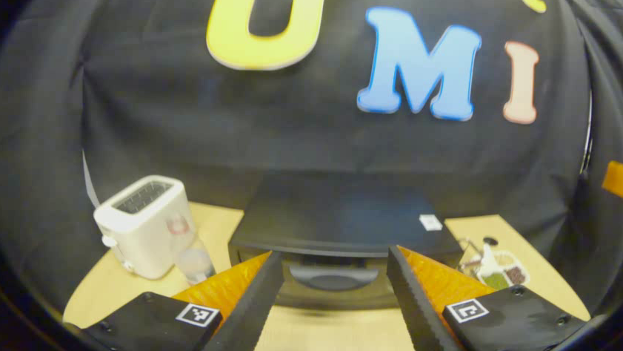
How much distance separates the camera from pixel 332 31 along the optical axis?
0.488m

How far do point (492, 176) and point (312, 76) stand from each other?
2.416ft

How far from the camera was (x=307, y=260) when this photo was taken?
0.273m

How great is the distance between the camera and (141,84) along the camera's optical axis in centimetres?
53.6

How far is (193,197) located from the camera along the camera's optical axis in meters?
0.735

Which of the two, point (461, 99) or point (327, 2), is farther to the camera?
point (461, 99)

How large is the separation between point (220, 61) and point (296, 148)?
340 mm

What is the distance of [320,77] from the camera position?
550 millimetres

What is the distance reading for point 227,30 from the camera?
0.474m

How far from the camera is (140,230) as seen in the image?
31.7 centimetres

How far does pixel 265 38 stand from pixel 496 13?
75.4 cm

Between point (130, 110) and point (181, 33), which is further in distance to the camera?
point (130, 110)

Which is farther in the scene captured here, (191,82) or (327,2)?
(191,82)

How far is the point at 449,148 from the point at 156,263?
0.826 meters

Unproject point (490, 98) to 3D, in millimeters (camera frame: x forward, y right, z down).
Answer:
(554, 569, -263)

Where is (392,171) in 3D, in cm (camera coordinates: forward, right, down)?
(67.5, 23.9, -0.9)

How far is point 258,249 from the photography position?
0.276 m
